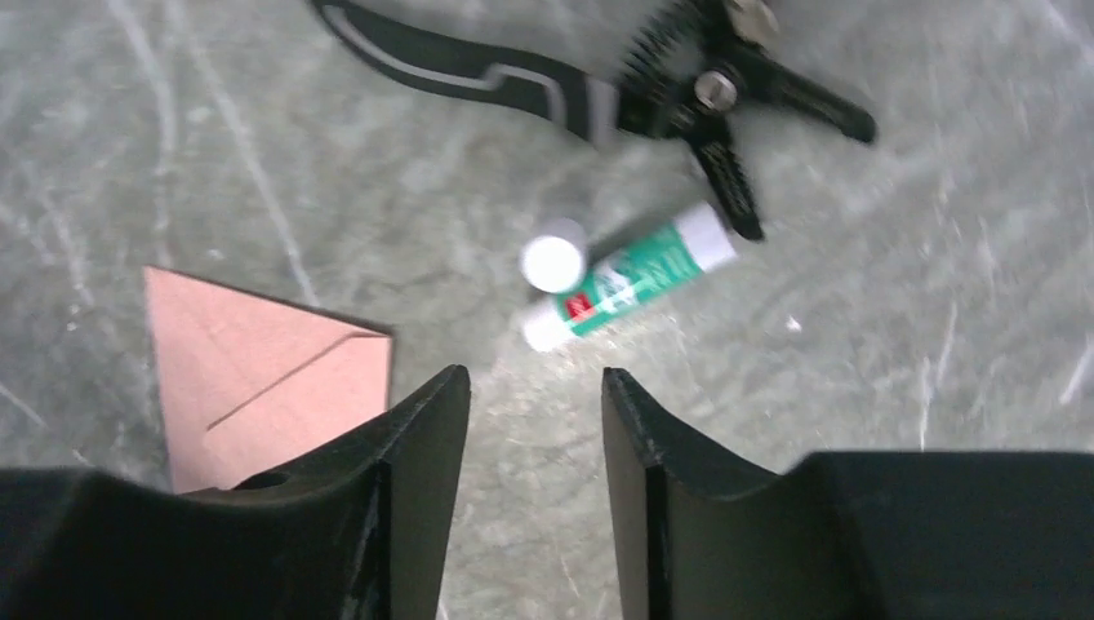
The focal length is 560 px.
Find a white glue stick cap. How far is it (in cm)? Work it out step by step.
Location: (556, 252)
Opposite edges: (521, 256), (586, 256)
Span in pixels = 586 − 521 = 65 px
True span ≈ 2.1 cm
Distance from the camera = focal length × true span ÷ span in pixels = 560 × 2.1 ÷ 65 = 18.1 cm
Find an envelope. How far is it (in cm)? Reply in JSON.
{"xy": [275, 371], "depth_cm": 24.3}
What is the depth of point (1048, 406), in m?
0.199
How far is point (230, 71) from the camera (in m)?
0.191
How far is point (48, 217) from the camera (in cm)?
22.9
